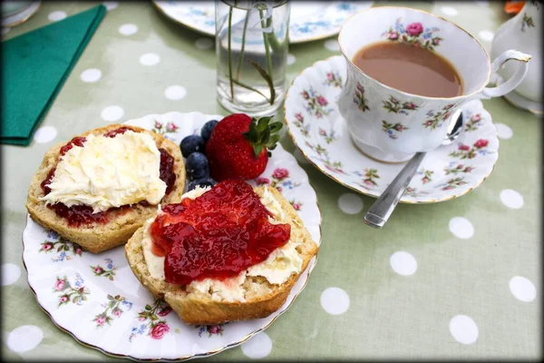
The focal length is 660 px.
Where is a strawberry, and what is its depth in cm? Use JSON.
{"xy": [241, 146], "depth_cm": 41.1}
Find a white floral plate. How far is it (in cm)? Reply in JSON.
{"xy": [121, 295], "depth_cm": 37.0}
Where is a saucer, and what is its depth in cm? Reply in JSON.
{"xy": [369, 171], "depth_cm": 44.2}
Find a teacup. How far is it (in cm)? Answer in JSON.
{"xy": [402, 110], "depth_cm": 40.7}
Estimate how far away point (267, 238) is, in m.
0.362
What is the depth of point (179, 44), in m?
0.538
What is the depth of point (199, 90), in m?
0.502
